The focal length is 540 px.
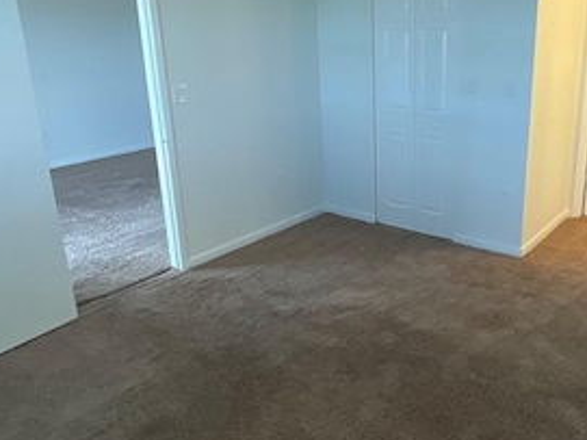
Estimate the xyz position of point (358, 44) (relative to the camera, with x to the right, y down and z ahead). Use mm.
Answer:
(556, -1416, 4268)

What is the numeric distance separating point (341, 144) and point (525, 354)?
2.56 metres

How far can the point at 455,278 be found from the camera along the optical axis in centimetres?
356

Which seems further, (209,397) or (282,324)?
(282,324)

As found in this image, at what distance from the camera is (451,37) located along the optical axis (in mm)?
3714

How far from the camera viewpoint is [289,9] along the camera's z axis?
425 centimetres

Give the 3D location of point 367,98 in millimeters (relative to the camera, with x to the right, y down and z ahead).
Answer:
(638, -1002, 4361)

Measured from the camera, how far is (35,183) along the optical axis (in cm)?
316

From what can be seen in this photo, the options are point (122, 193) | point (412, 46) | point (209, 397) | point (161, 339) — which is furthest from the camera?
point (122, 193)

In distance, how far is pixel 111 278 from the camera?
13.0ft

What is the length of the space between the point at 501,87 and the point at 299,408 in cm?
248

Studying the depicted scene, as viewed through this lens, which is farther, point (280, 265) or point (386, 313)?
point (280, 265)

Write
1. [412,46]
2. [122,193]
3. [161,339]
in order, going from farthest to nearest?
[122,193]
[412,46]
[161,339]

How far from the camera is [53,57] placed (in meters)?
6.89

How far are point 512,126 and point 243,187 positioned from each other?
205 centimetres

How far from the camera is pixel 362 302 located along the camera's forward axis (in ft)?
11.0

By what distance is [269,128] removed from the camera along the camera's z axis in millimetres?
4354

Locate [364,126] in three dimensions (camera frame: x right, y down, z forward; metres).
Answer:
(0.64, -0.79, 4.47)

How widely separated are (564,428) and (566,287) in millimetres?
1366

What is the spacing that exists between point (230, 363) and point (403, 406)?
3.06 ft

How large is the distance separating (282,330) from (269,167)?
66.1 inches

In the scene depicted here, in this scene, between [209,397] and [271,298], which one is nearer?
[209,397]

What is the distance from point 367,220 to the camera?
4.72m
